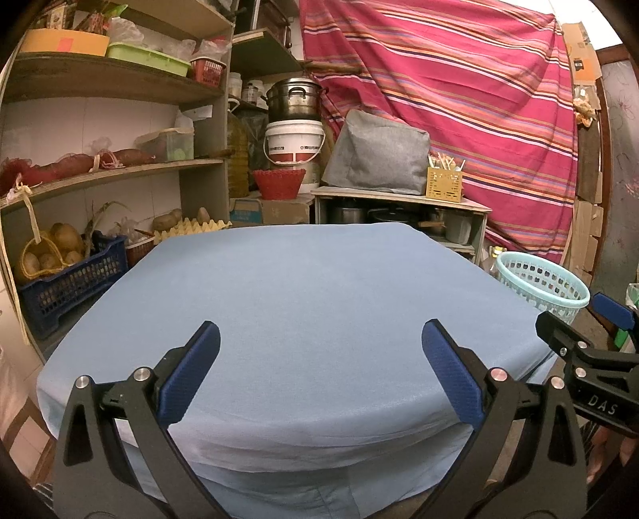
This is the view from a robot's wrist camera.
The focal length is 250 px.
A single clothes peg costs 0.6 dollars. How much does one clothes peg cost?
One clothes peg costs 0.6 dollars.
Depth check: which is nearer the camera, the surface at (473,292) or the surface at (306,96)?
the surface at (473,292)
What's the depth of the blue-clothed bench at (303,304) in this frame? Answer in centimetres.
32.9 centimetres
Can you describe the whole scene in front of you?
A table draped in a plain light blue cloth fills the middle of a cluttered storage area. Shelves on the left hold baskets, containers and produce, while a low stand at the back has a grey cloth-covered object and a yellow basket on it. A bright pink striped cloth hangs behind, and a pale blue laundry-style basket sits on the right.
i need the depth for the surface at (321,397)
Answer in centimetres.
18.7 centimetres
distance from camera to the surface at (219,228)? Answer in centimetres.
91.1 centimetres
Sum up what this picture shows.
It shows a cloth-covered table in a crowded storage room with full shelves, a hanging pink striped cloth and dark gripper fingers in the foreground.
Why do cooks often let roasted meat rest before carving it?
Resting helps the meat keep its juices when it is cut.
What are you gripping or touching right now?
Nothing, the gripper looks empty.
